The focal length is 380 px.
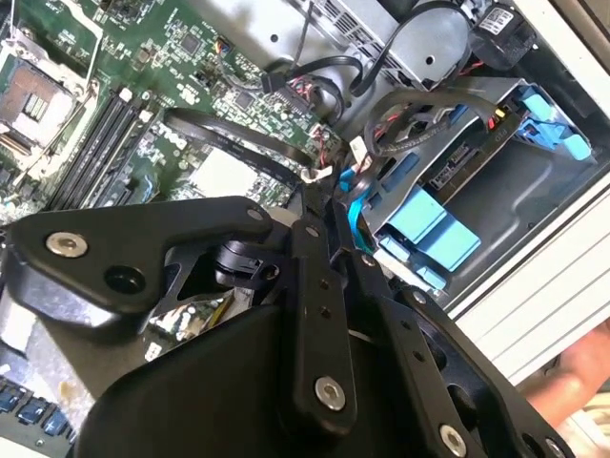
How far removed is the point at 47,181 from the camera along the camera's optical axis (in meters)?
0.33

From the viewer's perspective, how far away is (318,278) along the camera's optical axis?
0.307 ft

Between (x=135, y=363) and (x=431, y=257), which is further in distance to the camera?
(x=431, y=257)

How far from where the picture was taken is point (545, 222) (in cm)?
21.0

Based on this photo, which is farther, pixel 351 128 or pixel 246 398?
pixel 351 128

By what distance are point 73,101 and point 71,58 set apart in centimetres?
3.3

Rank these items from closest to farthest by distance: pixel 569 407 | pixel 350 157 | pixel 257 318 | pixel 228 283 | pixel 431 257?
pixel 257 318
pixel 228 283
pixel 431 257
pixel 350 157
pixel 569 407

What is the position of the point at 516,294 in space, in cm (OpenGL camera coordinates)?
(24.0, -7.5, -42.3)

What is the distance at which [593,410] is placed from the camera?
0.61m

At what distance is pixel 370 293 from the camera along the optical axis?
106mm

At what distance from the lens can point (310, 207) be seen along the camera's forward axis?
5.29 inches

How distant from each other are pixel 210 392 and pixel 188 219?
44 millimetres

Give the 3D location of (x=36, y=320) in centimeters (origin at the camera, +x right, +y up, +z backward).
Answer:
(-4.5, -1.6, -6.3)

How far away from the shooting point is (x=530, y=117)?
22.2cm

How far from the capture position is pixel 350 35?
0.930ft

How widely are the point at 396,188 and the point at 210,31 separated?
19.5cm

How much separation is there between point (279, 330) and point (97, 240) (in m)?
0.04

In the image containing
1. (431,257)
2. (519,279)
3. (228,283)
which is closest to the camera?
(228,283)

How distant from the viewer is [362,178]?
23.7 cm

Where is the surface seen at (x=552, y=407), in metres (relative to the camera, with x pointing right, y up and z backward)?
(0.373, -0.269, -0.559)

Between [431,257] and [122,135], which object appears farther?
[122,135]

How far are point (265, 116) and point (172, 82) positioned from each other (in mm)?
81

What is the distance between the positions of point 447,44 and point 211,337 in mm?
233
